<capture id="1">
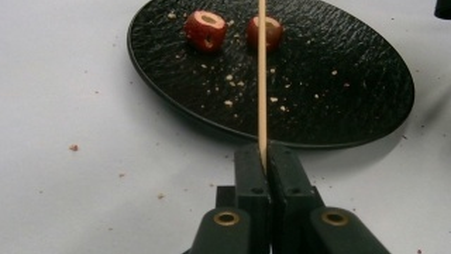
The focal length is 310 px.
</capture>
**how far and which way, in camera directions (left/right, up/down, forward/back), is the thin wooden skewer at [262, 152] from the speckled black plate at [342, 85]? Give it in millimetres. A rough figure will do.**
71 millimeters left; 49 millimeters down; 123 millimeters back

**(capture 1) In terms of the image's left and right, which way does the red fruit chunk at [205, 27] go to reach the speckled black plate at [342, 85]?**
right

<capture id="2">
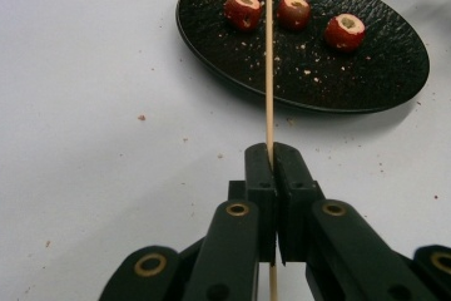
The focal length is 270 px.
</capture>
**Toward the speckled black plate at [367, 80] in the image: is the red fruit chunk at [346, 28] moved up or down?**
down

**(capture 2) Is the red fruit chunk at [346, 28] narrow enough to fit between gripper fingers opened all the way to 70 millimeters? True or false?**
true

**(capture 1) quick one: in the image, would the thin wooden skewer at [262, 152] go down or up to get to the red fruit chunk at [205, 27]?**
up

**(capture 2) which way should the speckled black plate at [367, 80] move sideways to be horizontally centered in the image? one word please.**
left

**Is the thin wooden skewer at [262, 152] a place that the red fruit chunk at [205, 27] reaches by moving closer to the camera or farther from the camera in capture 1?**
closer

